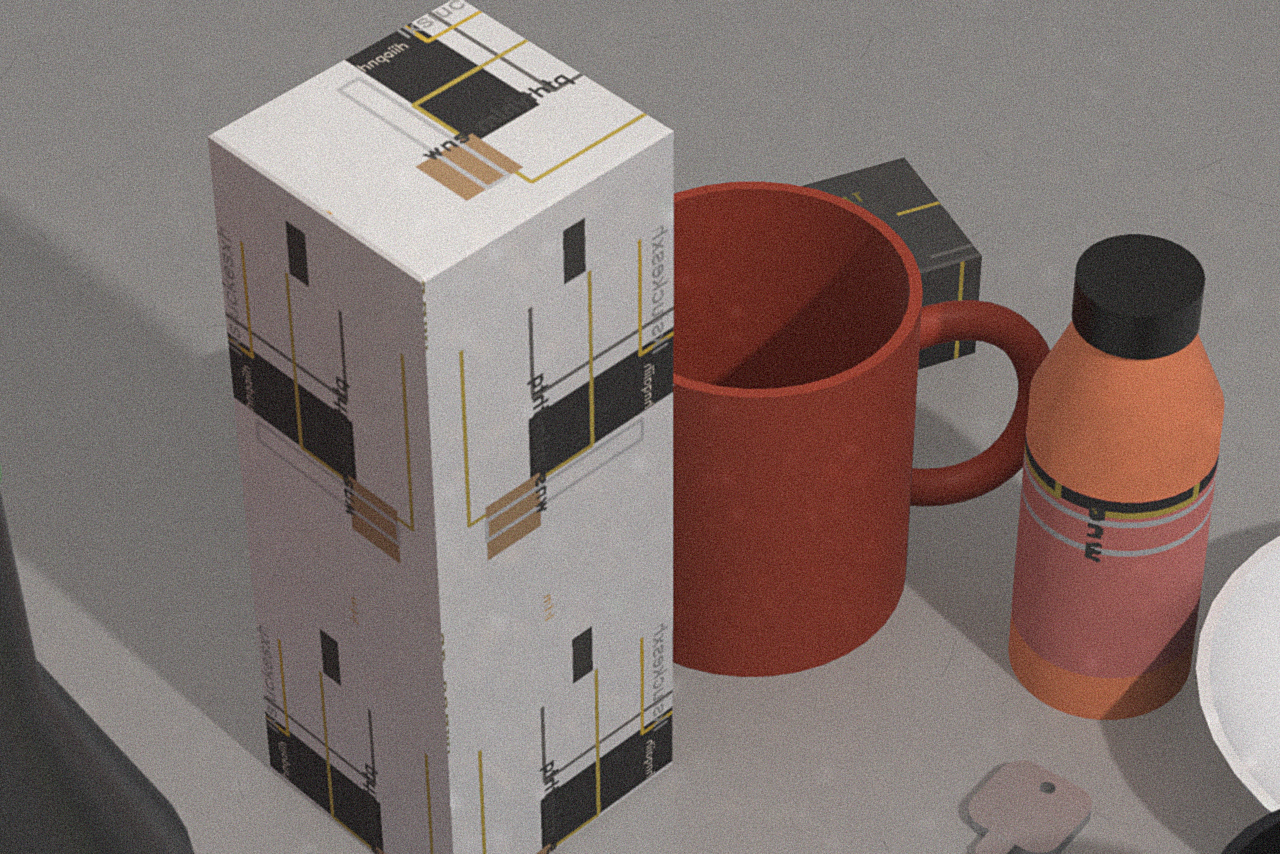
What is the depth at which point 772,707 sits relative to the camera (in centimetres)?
96.8

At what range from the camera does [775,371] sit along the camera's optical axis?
1011 mm

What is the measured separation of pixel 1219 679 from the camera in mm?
936

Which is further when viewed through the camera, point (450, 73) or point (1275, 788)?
point (1275, 788)

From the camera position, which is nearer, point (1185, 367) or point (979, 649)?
point (1185, 367)

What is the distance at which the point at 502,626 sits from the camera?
2.848 ft

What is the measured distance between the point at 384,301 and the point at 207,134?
1.167 ft

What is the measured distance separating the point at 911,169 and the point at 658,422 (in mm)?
221

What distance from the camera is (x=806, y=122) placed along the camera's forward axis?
1145mm

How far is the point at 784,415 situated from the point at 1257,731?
14.1 cm

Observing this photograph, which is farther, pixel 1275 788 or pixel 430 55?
pixel 1275 788

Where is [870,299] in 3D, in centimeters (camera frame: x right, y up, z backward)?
(5.8, 3.2, -97.6)

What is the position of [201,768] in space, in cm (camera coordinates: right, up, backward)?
(-10.8, -8.4, -95.4)

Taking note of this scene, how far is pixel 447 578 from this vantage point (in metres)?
0.843

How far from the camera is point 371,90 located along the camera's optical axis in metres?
0.831

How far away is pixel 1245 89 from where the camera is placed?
1156mm

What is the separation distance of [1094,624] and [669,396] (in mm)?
138

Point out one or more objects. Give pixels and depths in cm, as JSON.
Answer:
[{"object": "key", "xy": [1028, 811], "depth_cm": 93.7}, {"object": "bottle", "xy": [1117, 487], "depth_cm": 91.2}]
